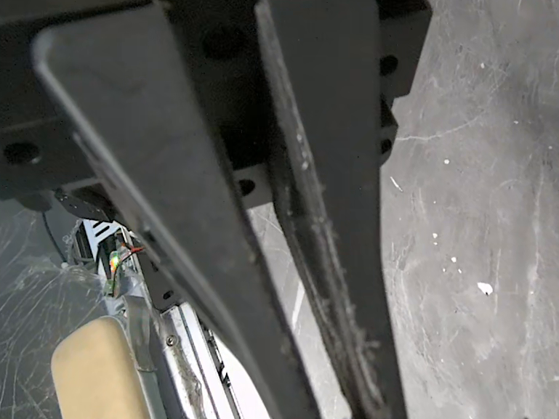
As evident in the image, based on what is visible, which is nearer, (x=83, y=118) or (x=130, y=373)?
(x=83, y=118)

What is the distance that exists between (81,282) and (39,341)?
0.211 ft

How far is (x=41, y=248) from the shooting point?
1.881ft

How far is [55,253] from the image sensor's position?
564 mm

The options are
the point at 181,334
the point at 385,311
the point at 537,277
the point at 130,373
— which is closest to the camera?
the point at 385,311

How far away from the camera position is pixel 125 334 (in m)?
0.455

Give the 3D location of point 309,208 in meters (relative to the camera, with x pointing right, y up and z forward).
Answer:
(0.006, 0.000, 0.080)

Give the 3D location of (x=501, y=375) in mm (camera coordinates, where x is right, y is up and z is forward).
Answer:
(177, -123, 353)

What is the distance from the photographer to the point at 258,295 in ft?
0.245

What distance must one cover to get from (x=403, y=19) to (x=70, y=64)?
0.070 m

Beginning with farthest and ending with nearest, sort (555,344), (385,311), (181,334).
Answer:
(181,334)
(555,344)
(385,311)

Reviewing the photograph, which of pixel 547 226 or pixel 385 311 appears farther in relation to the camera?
pixel 547 226

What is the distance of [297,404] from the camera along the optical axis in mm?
73

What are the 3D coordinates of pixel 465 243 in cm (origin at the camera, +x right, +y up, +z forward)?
(16.5, -2.8, 40.4)

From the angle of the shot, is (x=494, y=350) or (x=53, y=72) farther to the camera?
(x=494, y=350)

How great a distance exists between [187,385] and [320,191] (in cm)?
41.1

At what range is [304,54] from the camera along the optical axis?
3.26 inches

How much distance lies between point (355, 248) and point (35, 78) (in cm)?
5.7

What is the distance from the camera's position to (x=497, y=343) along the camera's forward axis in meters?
0.363

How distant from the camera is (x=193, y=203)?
0.252 ft

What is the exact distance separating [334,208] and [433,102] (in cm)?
42.7

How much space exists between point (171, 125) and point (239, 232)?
18 mm

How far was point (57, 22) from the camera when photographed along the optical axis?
8.2 cm
